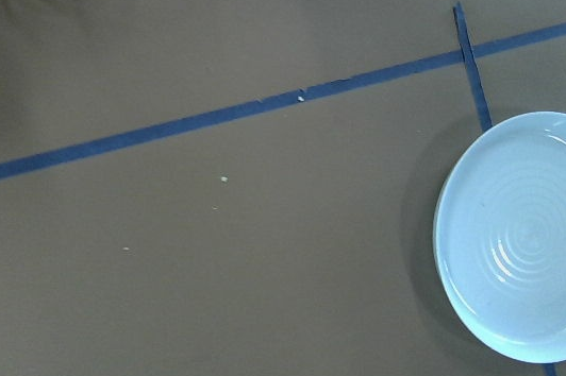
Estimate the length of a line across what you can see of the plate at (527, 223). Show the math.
Real size ≈ 18.1 cm
Edge pixels: (526, 114), (526, 360)
Size in the image = 360 - 114 = 246 px
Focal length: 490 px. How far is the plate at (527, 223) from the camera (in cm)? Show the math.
Depth = focal length * real size / size in the image = 490 * 18.1 / 246 = 36.1 cm
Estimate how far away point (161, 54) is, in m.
0.312
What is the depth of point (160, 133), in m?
0.316
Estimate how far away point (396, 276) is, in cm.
34.5
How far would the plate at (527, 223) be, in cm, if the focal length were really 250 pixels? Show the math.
Depth = focal length * real size / size in the image = 250 * 18.1 / 246 = 18.4 cm
